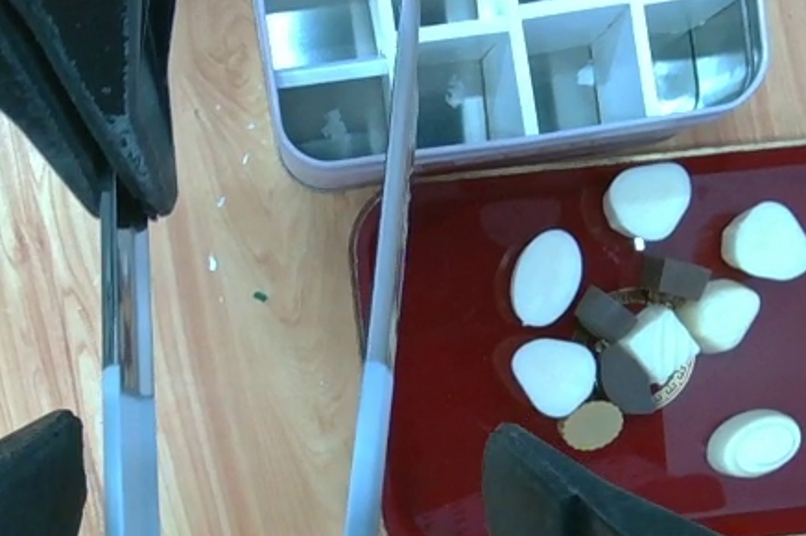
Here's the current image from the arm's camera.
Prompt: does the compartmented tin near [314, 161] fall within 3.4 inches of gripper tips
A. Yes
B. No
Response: B. No

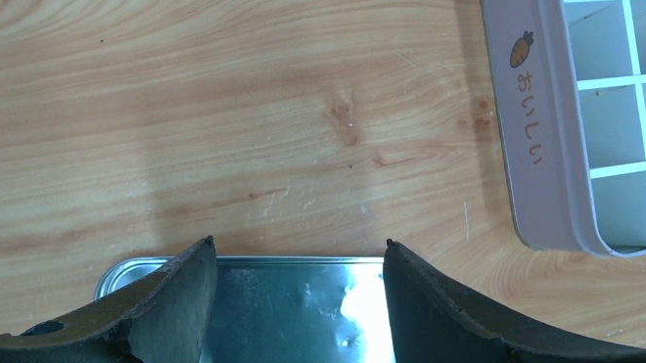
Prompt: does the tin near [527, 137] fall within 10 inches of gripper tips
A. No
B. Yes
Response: B. Yes

